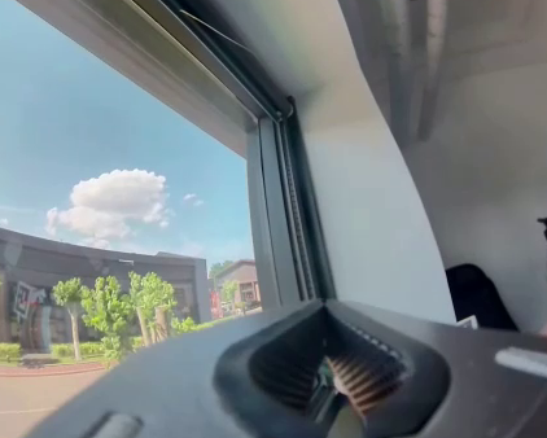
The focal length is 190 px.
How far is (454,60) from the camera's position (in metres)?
0.903

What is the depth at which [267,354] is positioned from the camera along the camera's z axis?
2.70 inches

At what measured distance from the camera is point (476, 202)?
0.910 metres

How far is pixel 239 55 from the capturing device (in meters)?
0.368

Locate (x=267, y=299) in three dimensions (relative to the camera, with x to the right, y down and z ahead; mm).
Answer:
(-18, 201, 478)

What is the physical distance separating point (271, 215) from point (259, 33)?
19.16 inches

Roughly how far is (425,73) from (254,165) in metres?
1.005

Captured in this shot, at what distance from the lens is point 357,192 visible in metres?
0.446

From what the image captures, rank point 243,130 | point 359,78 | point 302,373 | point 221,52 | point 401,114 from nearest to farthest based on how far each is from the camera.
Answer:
point 302,373 → point 221,52 → point 359,78 → point 243,130 → point 401,114

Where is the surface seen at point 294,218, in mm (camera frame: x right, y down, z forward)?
(51, -1, 467)

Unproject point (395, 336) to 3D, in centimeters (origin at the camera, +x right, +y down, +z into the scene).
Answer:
(4.4, 4.6, 6.0)

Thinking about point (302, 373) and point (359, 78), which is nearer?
point (302, 373)

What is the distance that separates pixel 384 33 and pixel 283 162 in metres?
0.709

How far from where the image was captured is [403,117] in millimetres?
979

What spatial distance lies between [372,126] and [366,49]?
511 millimetres

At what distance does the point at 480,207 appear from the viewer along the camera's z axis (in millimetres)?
891

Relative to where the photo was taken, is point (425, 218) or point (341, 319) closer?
point (341, 319)

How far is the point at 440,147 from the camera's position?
1091 millimetres

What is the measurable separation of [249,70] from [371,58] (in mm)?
641

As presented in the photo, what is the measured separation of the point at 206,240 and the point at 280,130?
36.4 cm

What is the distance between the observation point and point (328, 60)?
472 millimetres

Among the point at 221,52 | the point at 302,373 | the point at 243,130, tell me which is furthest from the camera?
the point at 243,130

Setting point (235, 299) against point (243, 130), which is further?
point (243, 130)
